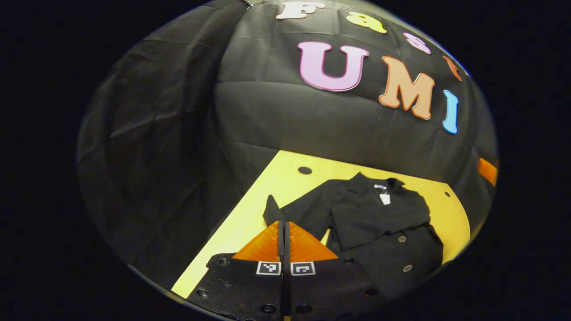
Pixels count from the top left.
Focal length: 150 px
What depth would a depth sensor at the camera report for the small white tag at x=384, y=199? A rough figure will do. 37cm
What distance is the garment at x=379, y=223 from the camera at? A rough figure will do. 25cm
Estimate the distance between the camera and the surface at x=230, y=205. A rough figure will do. 85cm
